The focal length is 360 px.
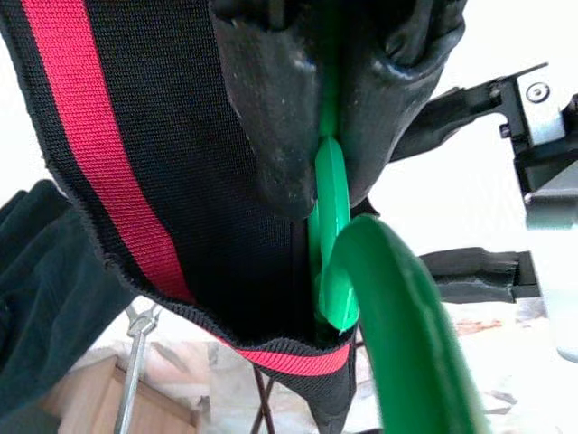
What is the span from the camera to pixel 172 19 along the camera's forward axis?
0.085 metres

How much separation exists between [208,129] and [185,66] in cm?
1.6

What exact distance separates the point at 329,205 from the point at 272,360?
0.050 metres

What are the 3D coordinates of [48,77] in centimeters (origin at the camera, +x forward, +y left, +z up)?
(8.5, 5.8, 3.4)

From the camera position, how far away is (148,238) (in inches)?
3.85

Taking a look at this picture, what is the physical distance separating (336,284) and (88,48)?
0.261 feet

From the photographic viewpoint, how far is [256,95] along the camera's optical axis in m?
0.056

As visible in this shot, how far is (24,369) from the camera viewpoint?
0.515 m

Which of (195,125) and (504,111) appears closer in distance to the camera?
(195,125)

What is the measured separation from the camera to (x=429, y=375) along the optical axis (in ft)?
0.128

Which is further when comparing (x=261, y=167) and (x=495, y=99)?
(x=495, y=99)

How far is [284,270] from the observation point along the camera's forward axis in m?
0.109

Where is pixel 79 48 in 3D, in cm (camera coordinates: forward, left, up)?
(8.5, 5.0, 4.1)

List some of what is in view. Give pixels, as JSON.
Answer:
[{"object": "green hanger", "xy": [330, 236]}]

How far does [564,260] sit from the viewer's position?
0.094 metres

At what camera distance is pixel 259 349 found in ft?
0.284

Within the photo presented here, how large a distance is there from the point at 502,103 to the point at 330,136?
0.137 meters

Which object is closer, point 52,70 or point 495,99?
point 52,70
